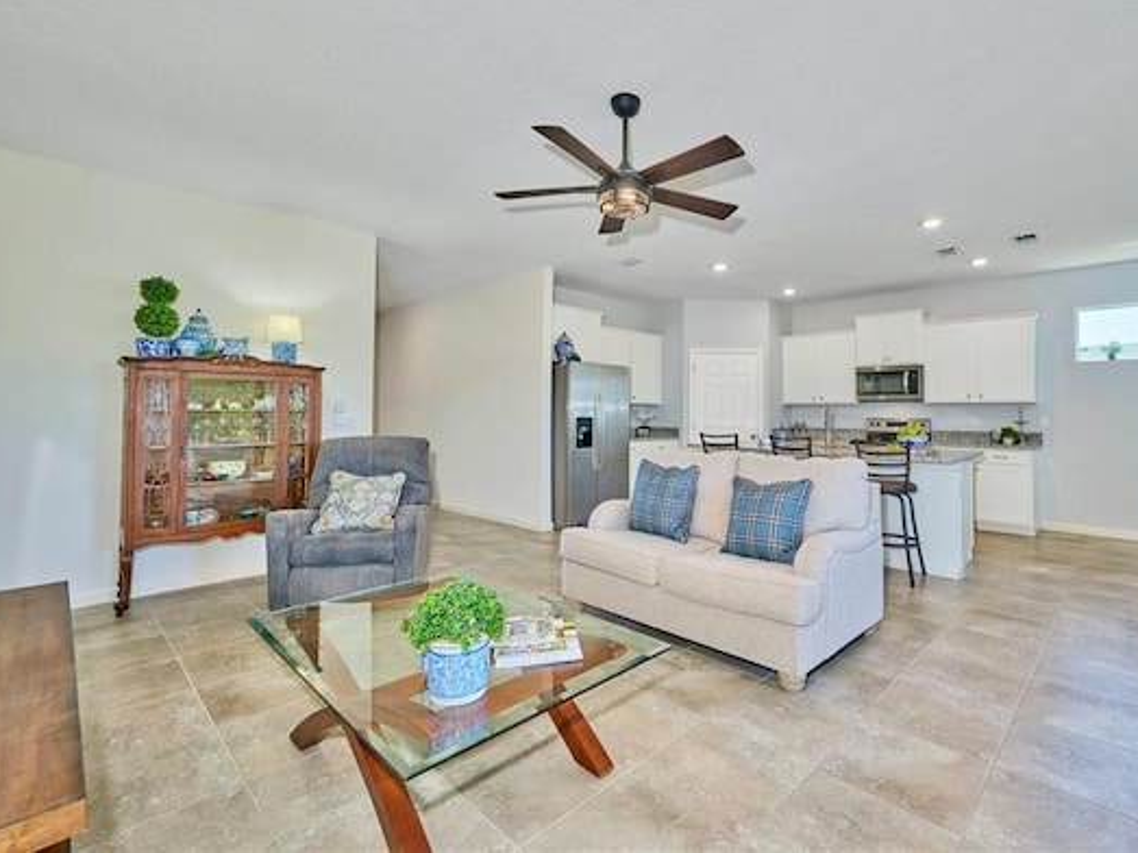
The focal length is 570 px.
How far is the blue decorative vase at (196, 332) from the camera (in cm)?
374.8
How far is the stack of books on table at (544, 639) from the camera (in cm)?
194.8
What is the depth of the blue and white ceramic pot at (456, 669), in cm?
163.2
